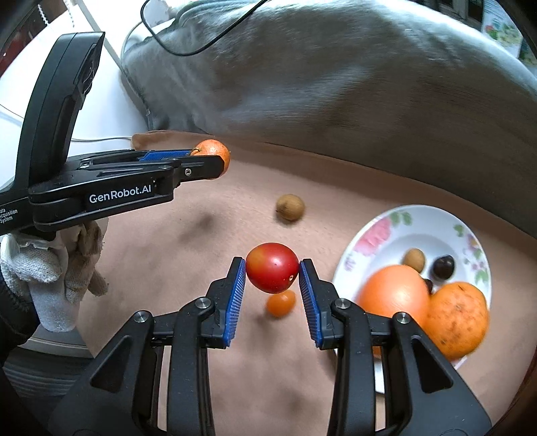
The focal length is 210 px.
Input: The red tomato at pixel (271, 264) is staying where it is; to get the small orange fruit at pixel (207, 147) there, must it go farther from the camera or closer to it?
Output: closer
Input: Relative to the flowered white plate at pixel (429, 229), where is the red tomato at pixel (271, 264) along the camera's left/right, up/down and forward/back axes? (in centimeters)
Output: left by 15.6, down by 1.1 and back by 5.1
Input: Across the image, toward the small orange fruit at pixel (207, 147), which way does the flowered white plate at pixel (429, 229) need to go? Left or right?
Output: left
Input: Using the small orange fruit at pixel (207, 147) as the origin, is the flowered white plate at pixel (429, 229) up or down along the image's vertical axis?
Output: down
Input: Would a 7 cm gap between the fingers be too small for the red tomato at pixel (271, 264)? (Y/N)
Output: N
